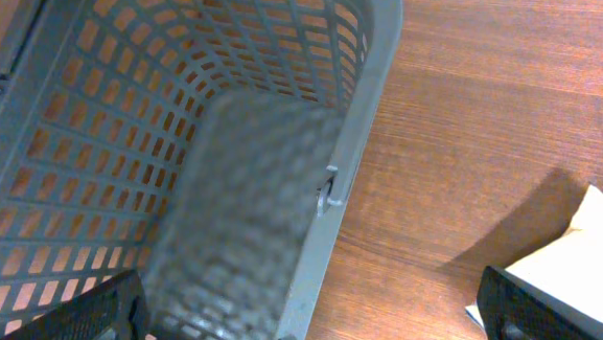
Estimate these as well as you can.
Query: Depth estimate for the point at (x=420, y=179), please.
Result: 454 millimetres
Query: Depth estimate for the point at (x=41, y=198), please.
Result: 340 millimetres
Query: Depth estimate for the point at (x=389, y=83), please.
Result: 492 millimetres
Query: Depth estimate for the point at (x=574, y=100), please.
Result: 427 millimetres
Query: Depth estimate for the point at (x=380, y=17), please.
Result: 210 millimetres
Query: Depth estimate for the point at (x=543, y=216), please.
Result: 409 millimetres
